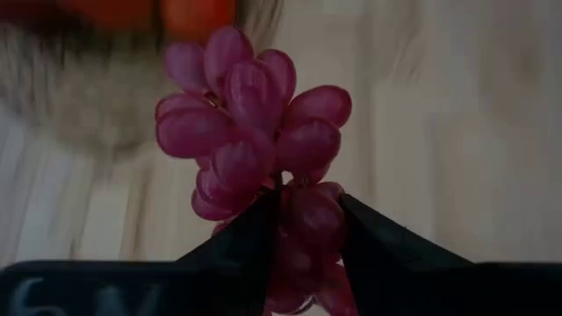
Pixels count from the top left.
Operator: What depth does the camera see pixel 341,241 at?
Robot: 9.1cm.
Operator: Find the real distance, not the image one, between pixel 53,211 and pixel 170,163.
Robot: 13.1cm.
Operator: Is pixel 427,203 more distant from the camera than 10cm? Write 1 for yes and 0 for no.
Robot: 1
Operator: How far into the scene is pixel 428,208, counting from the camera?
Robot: 23.1cm.
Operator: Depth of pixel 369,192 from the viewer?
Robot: 24.1cm.
